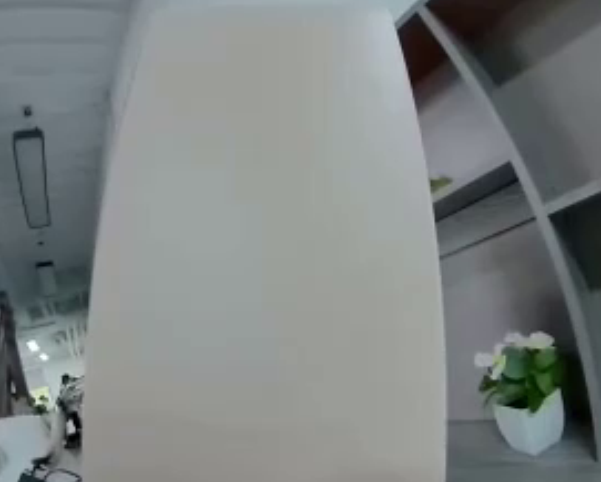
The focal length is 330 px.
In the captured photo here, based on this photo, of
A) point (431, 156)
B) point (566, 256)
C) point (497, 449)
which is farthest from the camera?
point (431, 156)

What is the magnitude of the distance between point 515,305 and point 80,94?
2555mm

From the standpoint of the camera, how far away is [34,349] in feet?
11.860

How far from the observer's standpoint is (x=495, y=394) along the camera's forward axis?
36.6 centimetres

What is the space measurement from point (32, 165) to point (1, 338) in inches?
97.90

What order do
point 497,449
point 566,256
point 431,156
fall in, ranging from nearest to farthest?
point 566,256 < point 497,449 < point 431,156

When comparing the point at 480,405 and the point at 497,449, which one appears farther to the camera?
the point at 480,405

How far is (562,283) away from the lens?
0.967 feet

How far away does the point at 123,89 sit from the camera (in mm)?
1817

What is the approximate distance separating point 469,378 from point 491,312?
11.9 centimetres

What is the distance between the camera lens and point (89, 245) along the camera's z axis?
3.783 m

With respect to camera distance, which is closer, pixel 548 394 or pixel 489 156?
pixel 548 394

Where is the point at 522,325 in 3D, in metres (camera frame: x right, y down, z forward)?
(0.319, 0.108, 0.429)

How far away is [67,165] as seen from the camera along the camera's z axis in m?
2.448

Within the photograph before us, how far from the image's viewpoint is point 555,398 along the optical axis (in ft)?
1.062

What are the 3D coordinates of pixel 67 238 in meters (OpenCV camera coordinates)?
(-2.696, -0.120, 3.407)

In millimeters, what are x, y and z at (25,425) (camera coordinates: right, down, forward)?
(-1283, 810, 1097)

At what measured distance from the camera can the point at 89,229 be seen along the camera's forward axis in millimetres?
3474

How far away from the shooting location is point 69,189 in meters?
2.719

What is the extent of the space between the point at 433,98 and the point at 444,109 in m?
0.027

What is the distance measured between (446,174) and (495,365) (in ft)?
0.945

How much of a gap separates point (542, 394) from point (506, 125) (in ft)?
0.982
